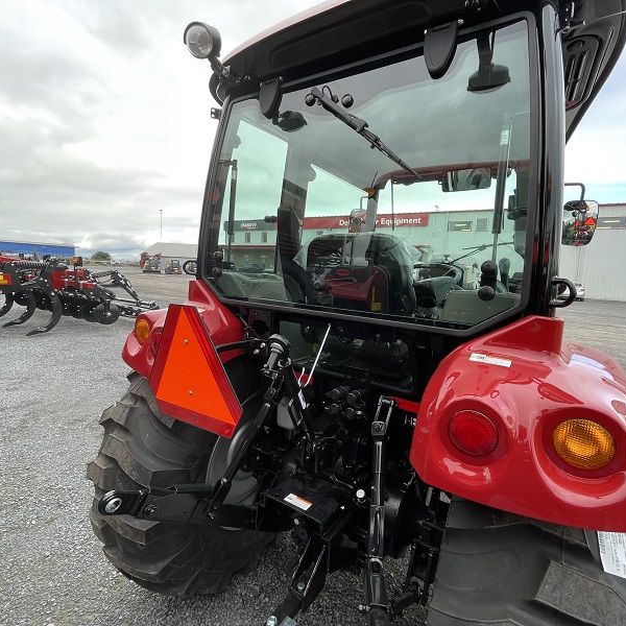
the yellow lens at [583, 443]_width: 4.9 inches
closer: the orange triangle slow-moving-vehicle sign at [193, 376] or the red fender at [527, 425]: The red fender
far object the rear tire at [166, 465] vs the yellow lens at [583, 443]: The rear tire
